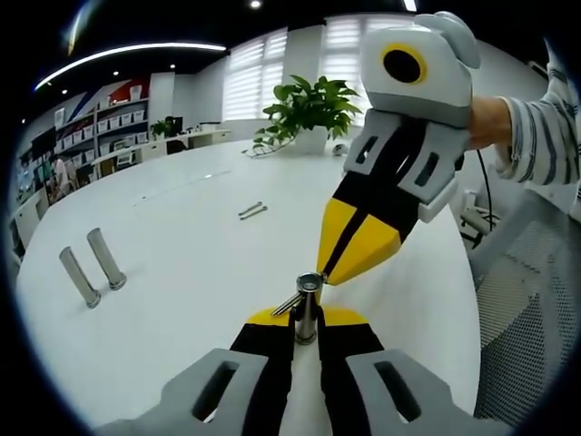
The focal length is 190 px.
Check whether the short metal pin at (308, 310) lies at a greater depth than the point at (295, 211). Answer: No
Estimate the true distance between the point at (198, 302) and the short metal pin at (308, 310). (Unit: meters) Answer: Roughly 0.104 m
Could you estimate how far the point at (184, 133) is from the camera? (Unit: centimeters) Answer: Roughly 272.8 cm
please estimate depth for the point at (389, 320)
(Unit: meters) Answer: Roughly 0.140 m
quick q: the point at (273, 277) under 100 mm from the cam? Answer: No
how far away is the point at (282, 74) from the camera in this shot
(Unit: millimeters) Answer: Roughly 2330 mm
